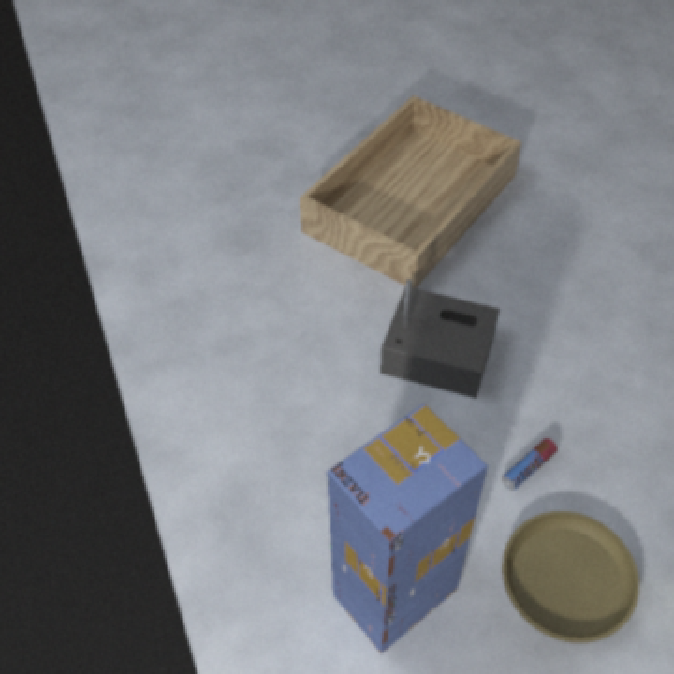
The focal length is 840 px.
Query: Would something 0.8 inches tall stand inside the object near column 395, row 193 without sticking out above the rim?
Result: yes
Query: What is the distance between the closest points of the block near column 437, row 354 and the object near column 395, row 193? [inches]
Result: approx. 1.1 inches
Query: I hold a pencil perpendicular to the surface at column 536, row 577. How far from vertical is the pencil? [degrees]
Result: approx. 0 deg
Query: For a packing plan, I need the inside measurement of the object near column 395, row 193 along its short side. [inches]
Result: approx. 4.6 inches
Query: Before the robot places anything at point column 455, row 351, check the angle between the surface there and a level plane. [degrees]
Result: approx. 0 deg
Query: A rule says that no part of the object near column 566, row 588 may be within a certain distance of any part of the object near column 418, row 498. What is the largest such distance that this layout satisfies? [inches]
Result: approx. 1.2 inches
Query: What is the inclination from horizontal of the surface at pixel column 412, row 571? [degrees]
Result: approx. 90 deg
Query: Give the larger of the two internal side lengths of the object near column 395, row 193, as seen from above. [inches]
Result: approx. 7.2 inches
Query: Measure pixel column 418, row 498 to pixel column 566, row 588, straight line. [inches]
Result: approx. 8.1 inches
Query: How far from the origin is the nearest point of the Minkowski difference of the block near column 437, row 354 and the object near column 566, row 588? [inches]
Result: approx. 4.6 inches
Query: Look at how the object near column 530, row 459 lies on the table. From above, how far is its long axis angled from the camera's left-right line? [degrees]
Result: approx. 41 deg
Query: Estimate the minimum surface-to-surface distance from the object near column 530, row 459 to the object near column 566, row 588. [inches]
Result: approx. 1.1 inches
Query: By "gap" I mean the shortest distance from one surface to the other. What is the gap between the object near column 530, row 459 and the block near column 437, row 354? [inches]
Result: approx. 2.5 inches
